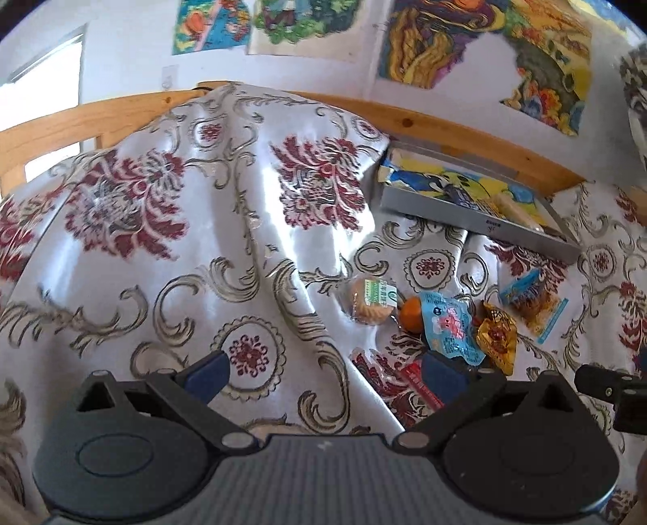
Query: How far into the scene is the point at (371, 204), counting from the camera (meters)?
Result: The point at (371, 204) sits about 0.439 meters away.
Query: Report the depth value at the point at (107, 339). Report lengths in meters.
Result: I'd say 0.169 meters.
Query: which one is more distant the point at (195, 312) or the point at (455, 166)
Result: The point at (455, 166).
